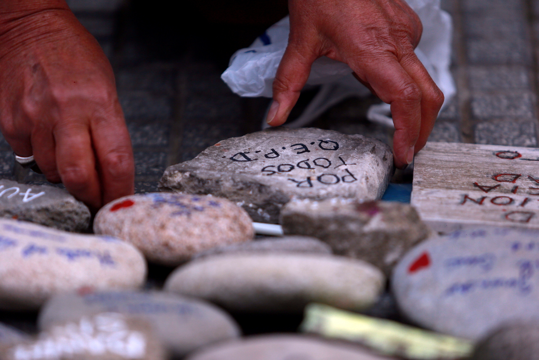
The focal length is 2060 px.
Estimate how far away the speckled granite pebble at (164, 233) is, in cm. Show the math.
Edge pixels: (93, 229), (254, 229)
Actual size: about 9.7 cm
Size in pixels = 254 - 93 = 161 px
Depth = focal length * actual size / size in pixels = 2060 * 9.7 / 161 = 124.1 cm
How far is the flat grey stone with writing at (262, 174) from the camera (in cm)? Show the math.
Edge pixels: (165, 190), (380, 142)
Actual size: about 14.1 cm
Size in pixels = sqrt((380 - 165)^2 + (190 - 142)^2) = 220 px
Depth = focal length * actual size / size in pixels = 2060 * 14.1 / 220 = 132.0 cm
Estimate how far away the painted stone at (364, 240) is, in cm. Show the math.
Edge pixels: (292, 200), (410, 248)
Actual size: about 7.6 cm
Size in pixels = sqrt((410 - 292)^2 + (248 - 200)^2) = 127 px
Depth = focal length * actual size / size in pixels = 2060 * 7.6 / 127 = 123.3 cm
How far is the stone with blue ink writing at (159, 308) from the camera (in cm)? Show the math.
Edge pixels: (50, 299), (232, 338)
Actual size: about 10.6 cm
Size in pixels = sqrt((232 - 50)^2 + (338 - 299)^2) = 186 px
Depth = focal length * actual size / size in pixels = 2060 * 10.6 / 186 = 117.4 cm
